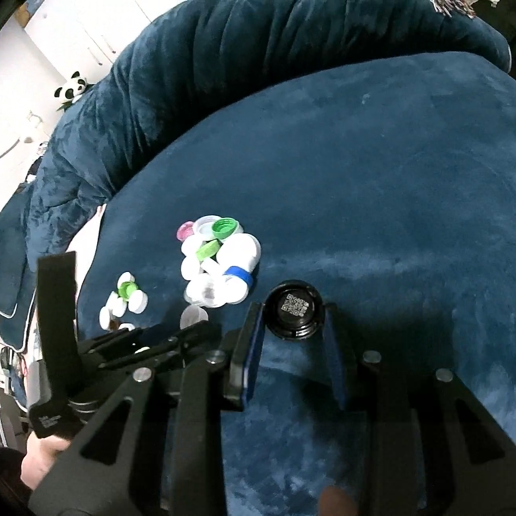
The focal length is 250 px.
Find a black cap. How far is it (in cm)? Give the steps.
Location: (294, 310)
Edge pixels: (293, 280), (293, 339)
Size in the image = 339 - 280 = 59 px
Actual size ≈ 3.1 cm
Distance from the camera = focal length * actual size / size in the image = 250 * 3.1 / 59 = 13.1 cm
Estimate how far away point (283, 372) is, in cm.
20.5
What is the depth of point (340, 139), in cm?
29.8
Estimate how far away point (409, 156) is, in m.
0.248
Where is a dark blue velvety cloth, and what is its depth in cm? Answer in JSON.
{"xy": [420, 189], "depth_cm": 22.7}
